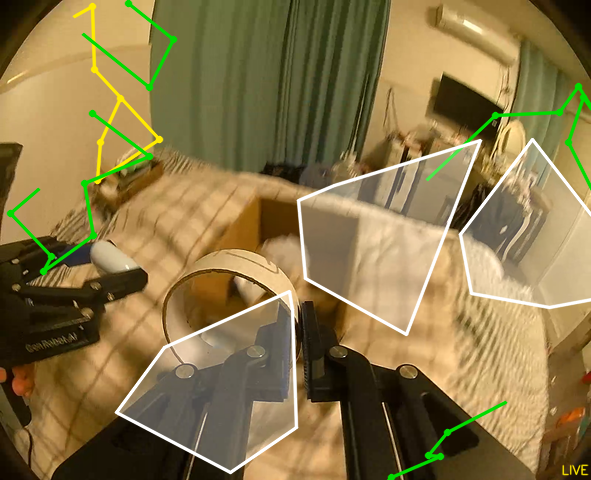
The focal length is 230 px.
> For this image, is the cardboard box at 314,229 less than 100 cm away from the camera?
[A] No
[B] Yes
B
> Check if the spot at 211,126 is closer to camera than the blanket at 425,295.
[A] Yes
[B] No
B
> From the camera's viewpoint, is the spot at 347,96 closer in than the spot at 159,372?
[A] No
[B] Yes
A
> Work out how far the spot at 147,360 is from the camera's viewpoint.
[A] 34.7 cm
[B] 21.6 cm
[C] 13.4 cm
B
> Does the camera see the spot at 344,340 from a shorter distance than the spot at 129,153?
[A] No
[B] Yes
B
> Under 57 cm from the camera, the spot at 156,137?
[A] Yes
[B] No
B
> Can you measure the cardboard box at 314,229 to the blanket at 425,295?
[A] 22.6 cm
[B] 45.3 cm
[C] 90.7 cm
A
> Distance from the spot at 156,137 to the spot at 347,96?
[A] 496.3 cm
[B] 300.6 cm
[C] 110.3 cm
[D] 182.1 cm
D
